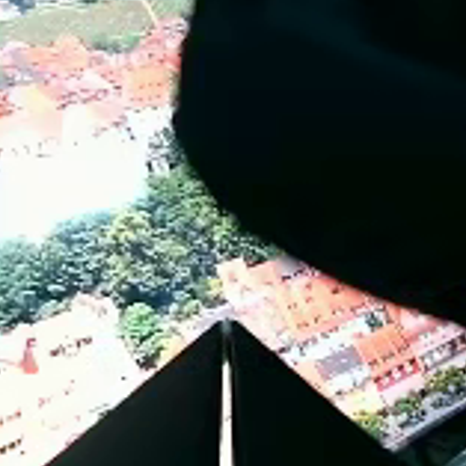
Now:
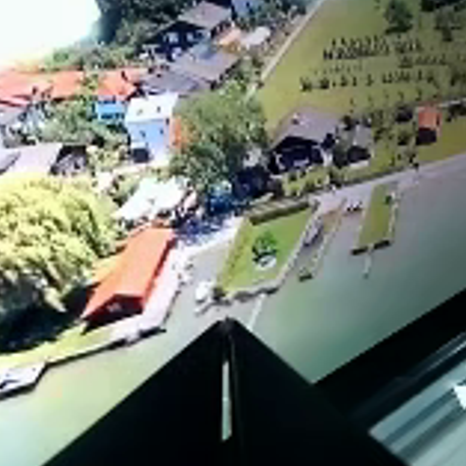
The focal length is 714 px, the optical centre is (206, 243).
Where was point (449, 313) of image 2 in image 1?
[457, 426]
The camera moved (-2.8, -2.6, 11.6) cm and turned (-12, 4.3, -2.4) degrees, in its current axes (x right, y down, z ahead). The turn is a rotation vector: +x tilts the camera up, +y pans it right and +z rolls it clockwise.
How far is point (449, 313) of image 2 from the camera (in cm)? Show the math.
In image 1: (457, 426)
Lens distortion: small
Corrected for the turn = (457, 426) rotated by (12, -4.3, 2.4) degrees = (387, 279)
Shift in x = 387 - 449 = -62 px
Pixels from centre = 387 - 206 = 181 px
Depth = (focal length * move right - pixels from centre * move ahead) / shift = (714 * (-2.8) - 181 * 11.6) / (-62) = (-1999.2 - 2099.6) / (-62) = -4098.8 / (-62) = 66.1 cm
